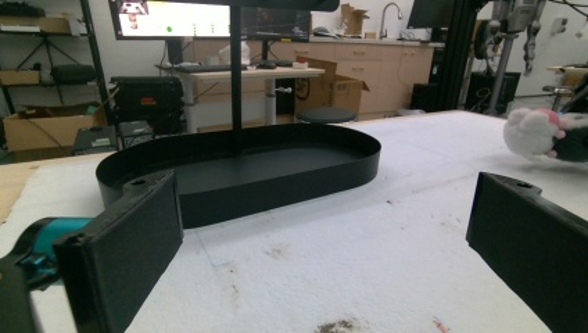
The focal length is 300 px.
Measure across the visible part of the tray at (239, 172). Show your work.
True span ≈ 25.5 cm
Edge pixels: (100, 191), (379, 160)
Apparent span = √((379 − 100)² + (191 − 160)²) = 281 px
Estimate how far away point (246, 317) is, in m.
0.160
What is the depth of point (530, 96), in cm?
428.5
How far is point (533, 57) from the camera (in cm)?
308.1
